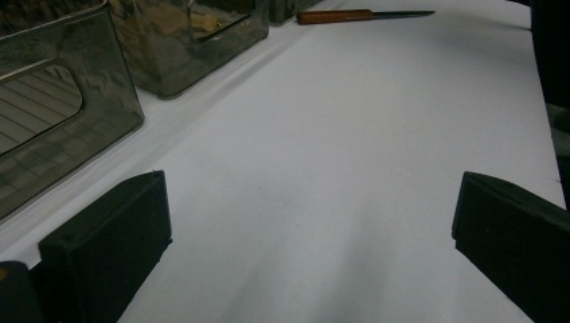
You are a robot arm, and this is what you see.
### If I'm looking through this camera, how far away is the spot at (90, 82)? Answer in inches.
6.1

### What's the z-distance of the spot at (522, 76) from the camera? Answer in inches.
11.4

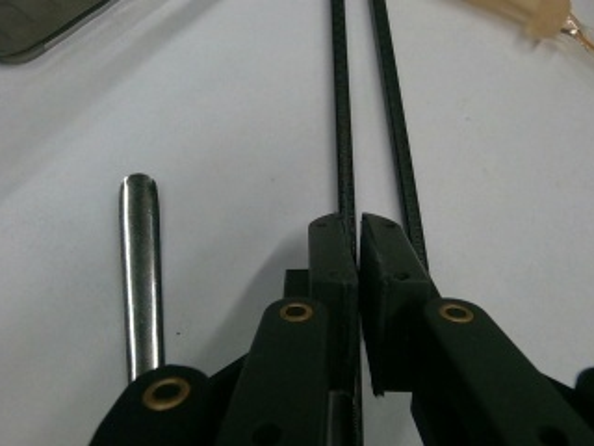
### If I'm looking through this camera, how far away is the spot at (266, 344)? Answer in inches.
2.4

### What's the z-distance of the spot at (225, 281) from the camera? Answer in inches.
4.4

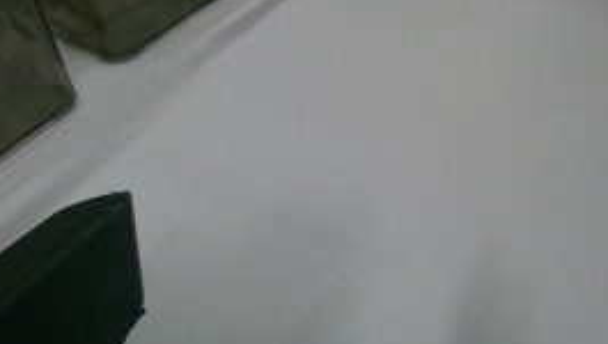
### If I'm looking through this camera, how far away is the spot at (521, 12)? Answer in inches.
10.2

### What's the z-distance of the spot at (294, 108) from the camera? Answer in inches.
8.1

